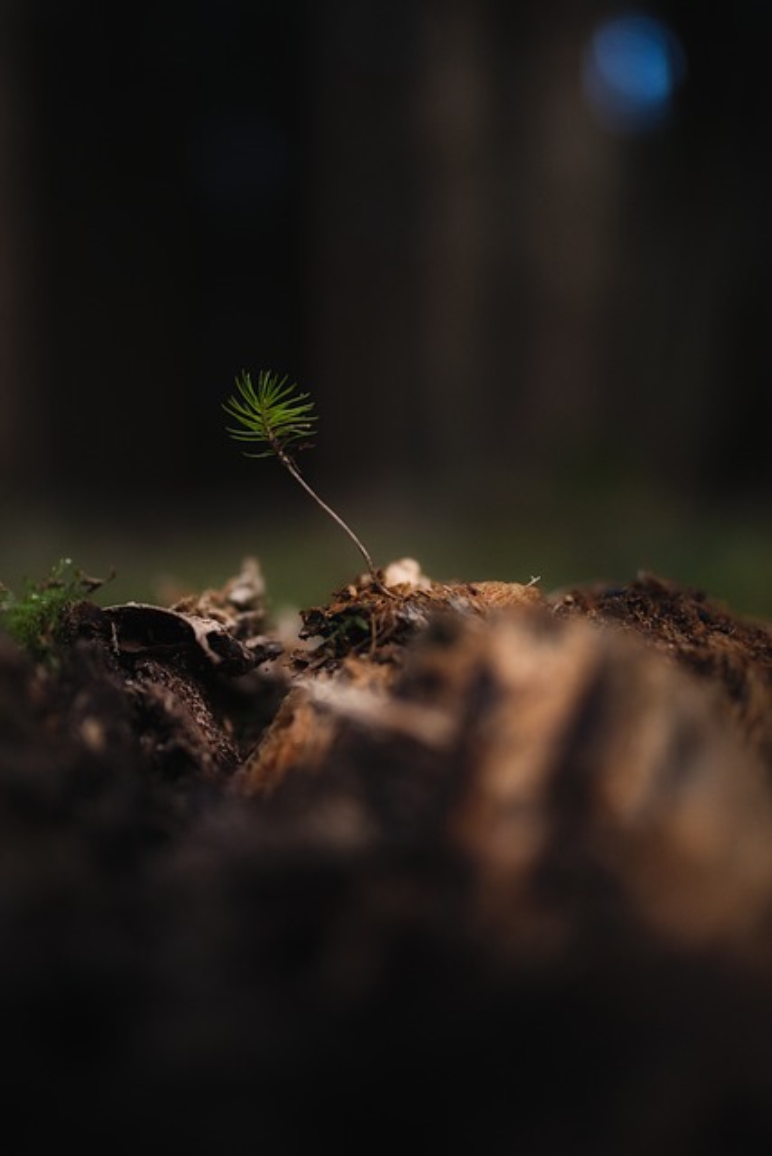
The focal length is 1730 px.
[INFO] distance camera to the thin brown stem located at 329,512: 37 cm.
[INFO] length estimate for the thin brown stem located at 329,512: 4 cm.
